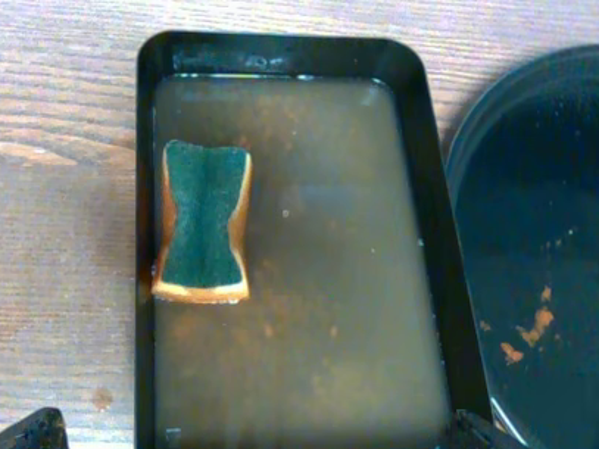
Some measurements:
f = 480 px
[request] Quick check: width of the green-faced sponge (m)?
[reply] 0.047
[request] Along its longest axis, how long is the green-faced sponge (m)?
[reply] 0.092
